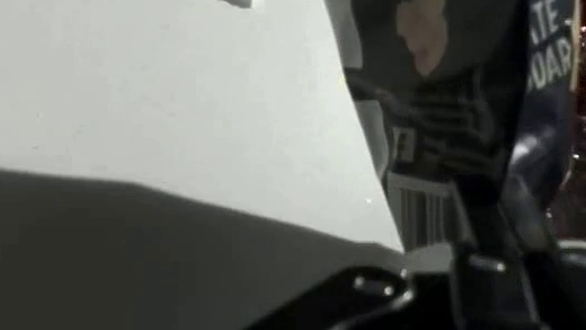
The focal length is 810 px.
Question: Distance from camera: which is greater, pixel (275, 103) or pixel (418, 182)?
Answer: Pixel (275, 103).

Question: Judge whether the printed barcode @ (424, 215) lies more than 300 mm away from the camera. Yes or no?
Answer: No.

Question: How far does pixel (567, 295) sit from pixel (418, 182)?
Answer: 48 mm.

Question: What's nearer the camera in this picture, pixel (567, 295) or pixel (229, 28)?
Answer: Pixel (567, 295).

